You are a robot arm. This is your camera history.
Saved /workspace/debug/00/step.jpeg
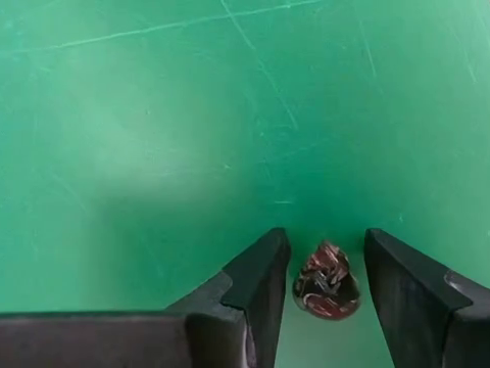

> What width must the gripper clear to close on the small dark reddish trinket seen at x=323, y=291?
1.9 centimetres
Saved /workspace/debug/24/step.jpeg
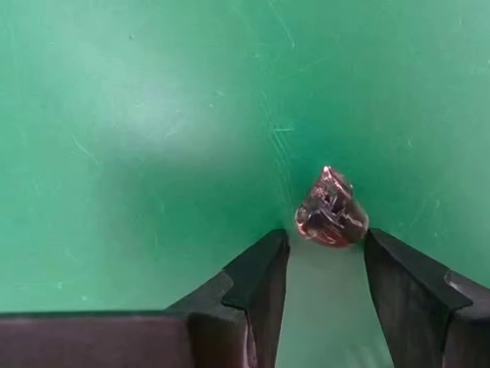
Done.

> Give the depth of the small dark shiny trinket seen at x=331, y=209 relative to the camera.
9.8 centimetres
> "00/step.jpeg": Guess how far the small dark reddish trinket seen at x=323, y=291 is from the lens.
9.5 centimetres
